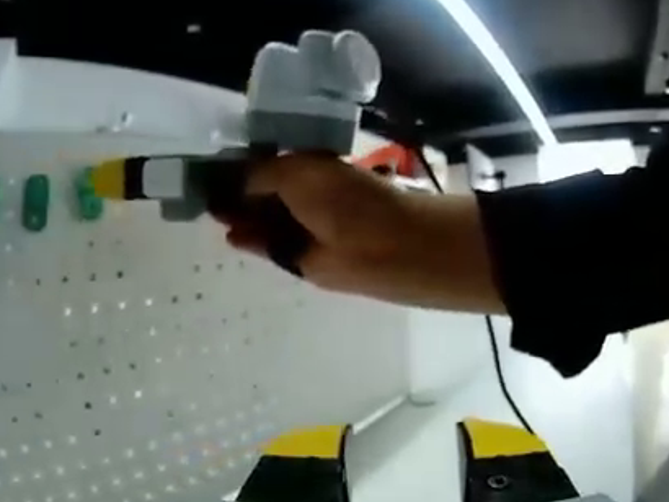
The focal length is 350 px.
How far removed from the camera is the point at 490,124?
4.404m

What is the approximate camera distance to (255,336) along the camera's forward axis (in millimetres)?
349

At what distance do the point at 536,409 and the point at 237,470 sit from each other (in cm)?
43.1

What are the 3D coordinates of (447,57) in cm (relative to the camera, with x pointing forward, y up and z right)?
(290.3, 191.9, 102.9)

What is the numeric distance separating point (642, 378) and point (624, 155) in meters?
5.337

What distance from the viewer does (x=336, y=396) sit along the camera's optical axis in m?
0.431

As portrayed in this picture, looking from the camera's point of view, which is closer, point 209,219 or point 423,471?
point 209,219

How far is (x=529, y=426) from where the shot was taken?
0.377 meters

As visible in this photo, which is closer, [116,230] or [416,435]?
[116,230]

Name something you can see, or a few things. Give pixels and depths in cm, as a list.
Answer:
- pegboard (118, 383): 23.8 cm

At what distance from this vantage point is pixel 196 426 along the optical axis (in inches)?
11.31

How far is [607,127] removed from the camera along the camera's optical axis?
3.743 metres

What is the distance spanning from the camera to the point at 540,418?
1.307ft

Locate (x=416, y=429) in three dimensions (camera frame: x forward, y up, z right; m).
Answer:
(0.440, -0.256, 0.109)

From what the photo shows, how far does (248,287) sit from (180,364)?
0.105 m

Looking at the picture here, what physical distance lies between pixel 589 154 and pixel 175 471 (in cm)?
582.8

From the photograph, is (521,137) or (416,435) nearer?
(416,435)

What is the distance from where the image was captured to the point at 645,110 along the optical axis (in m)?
2.915
